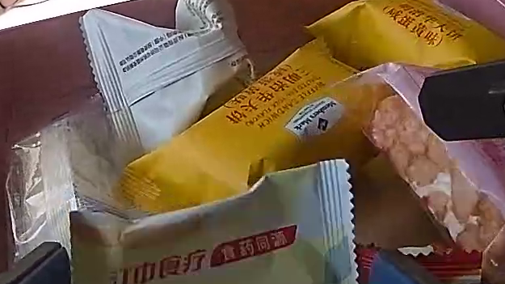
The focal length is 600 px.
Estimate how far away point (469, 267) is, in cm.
15.0
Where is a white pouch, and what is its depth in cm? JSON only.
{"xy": [156, 76], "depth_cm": 23.8}
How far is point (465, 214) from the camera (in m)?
0.164
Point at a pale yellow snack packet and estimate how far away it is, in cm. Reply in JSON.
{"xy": [411, 28], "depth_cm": 24.7}
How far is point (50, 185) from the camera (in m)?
0.200
